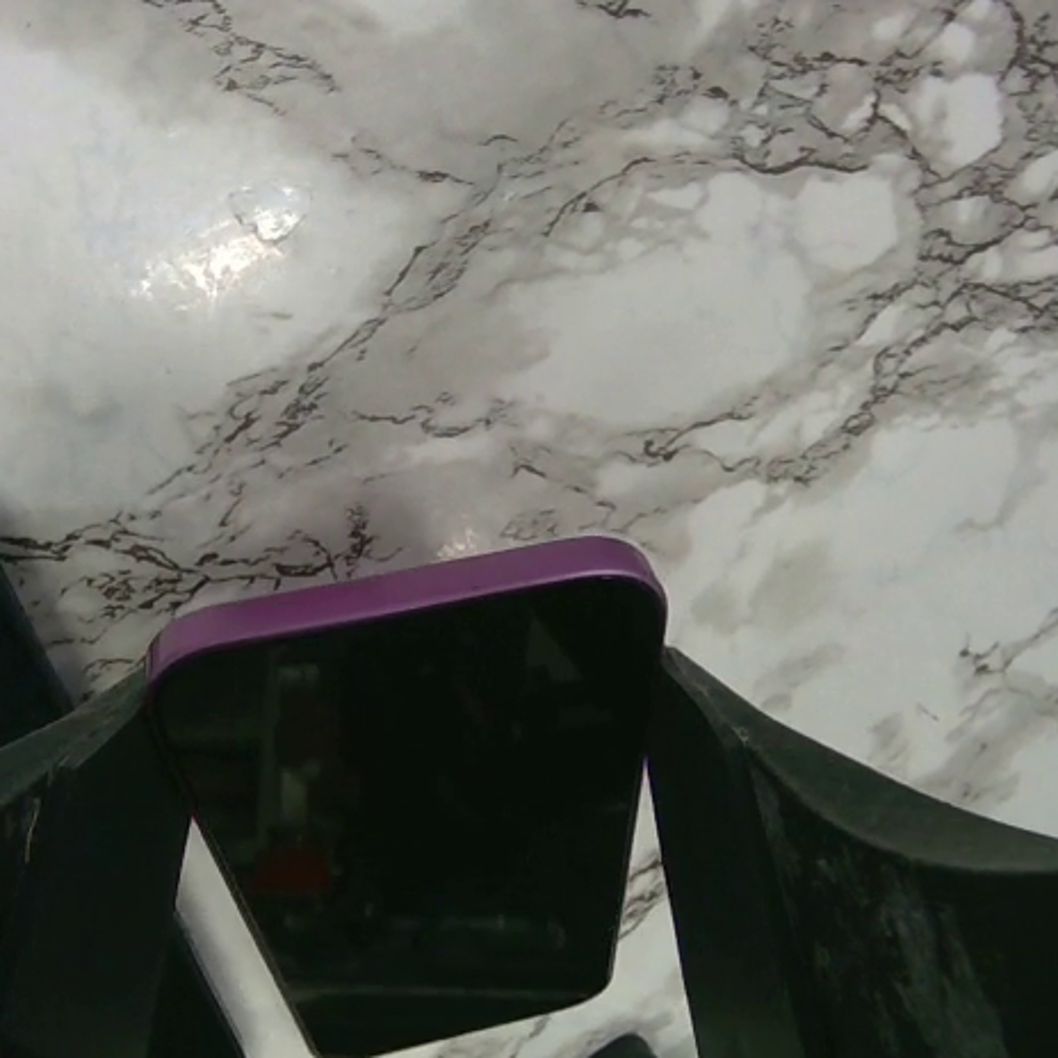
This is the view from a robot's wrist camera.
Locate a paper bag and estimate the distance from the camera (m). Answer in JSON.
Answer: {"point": null, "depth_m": null}
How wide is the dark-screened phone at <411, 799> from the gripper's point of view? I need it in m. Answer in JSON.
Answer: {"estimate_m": 0.067}
